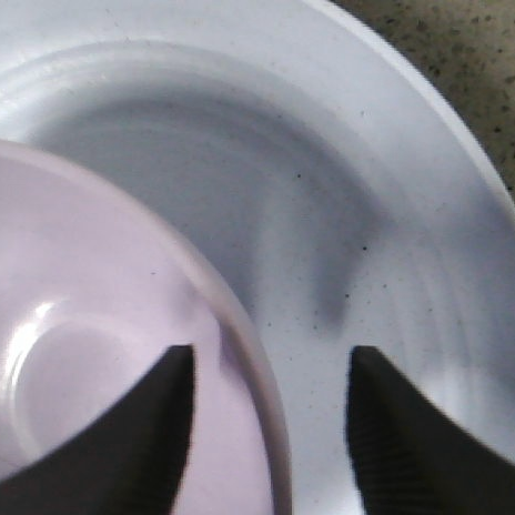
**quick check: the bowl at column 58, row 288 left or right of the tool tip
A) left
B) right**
A

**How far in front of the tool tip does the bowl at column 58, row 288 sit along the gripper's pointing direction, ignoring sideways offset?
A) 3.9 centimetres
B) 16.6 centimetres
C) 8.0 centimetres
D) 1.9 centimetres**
A

